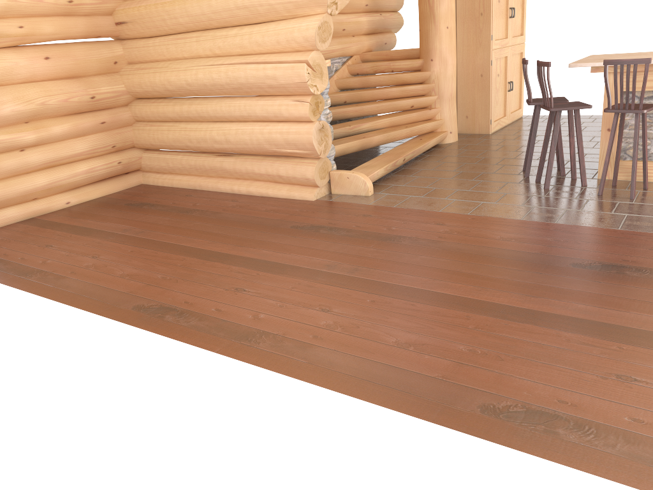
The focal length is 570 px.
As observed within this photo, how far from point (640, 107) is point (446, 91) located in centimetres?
380

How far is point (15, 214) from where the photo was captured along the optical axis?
6.77m

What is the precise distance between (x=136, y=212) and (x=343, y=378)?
4.49 metres

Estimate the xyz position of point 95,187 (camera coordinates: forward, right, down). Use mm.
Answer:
(7649, -3118, -781)

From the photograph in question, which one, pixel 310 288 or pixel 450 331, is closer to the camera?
pixel 450 331

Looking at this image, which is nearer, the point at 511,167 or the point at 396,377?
the point at 396,377

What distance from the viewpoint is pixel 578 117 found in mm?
5903

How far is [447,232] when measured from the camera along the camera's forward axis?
16.8ft

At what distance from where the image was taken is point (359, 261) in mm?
4654

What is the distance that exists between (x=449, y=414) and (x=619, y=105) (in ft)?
14.1

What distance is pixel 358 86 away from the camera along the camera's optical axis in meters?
8.80

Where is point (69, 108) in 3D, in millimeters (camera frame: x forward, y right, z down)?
(7109, -3235, -1712)

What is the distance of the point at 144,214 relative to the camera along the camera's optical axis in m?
6.61

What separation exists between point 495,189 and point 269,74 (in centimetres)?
281

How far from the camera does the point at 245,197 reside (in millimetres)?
6933

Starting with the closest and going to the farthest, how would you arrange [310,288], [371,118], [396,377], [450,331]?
[396,377]
[450,331]
[310,288]
[371,118]

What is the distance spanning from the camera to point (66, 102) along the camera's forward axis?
7.02 m

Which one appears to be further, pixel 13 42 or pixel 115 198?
pixel 115 198

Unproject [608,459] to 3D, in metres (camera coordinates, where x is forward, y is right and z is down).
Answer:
(2.37, 1.18, 0.90)

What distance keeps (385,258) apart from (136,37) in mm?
5122

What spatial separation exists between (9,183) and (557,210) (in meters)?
6.09

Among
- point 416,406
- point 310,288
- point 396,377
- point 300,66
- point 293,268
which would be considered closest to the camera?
point 416,406

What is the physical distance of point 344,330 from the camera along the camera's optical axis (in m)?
3.60
